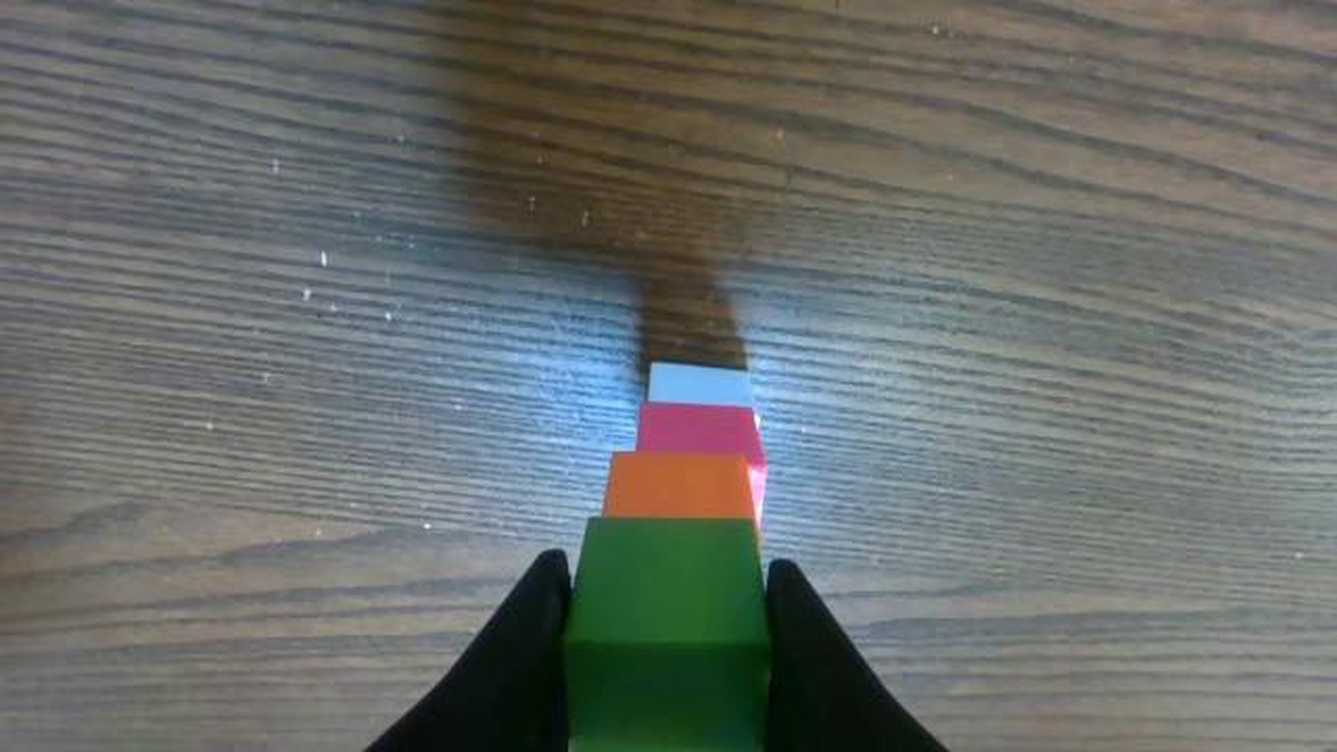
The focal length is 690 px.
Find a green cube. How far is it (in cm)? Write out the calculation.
Pixel: (665, 625)
Opposite edges: (567, 635), (767, 635)
Size in pixels = 767 − 567 = 200 px
Actual size ≈ 2.3 cm
Distance = focal length × actual size ÷ size in pixels = 690 × 2.3 ÷ 200 = 7.9 cm
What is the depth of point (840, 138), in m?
0.16
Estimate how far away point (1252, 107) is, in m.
0.15
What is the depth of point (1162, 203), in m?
0.16
